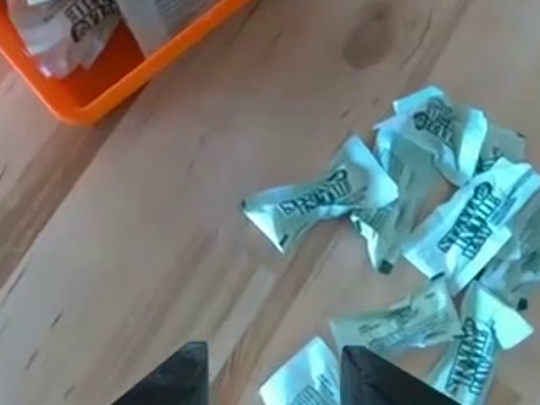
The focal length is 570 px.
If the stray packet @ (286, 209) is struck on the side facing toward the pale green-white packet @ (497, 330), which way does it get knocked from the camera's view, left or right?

Left.

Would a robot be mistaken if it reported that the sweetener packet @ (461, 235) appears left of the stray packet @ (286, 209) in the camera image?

Yes.

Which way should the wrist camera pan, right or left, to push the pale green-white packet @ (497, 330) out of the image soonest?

Left.

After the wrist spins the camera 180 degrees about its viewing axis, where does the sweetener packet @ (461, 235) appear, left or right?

Left.

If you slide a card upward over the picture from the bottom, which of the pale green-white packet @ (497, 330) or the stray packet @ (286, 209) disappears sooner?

The pale green-white packet.

